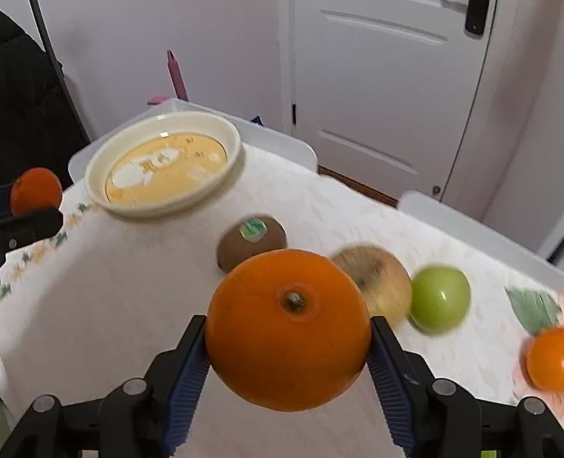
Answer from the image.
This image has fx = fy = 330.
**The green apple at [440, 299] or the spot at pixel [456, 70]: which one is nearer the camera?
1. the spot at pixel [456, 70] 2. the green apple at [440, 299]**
2

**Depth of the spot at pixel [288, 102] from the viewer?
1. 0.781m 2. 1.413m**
2

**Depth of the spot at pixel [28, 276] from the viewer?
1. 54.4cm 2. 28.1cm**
2

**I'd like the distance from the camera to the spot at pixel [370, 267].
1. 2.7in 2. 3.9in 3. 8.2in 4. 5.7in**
3

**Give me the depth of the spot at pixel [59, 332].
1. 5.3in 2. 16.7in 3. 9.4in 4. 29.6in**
3

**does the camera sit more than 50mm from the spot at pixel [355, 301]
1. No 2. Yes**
2

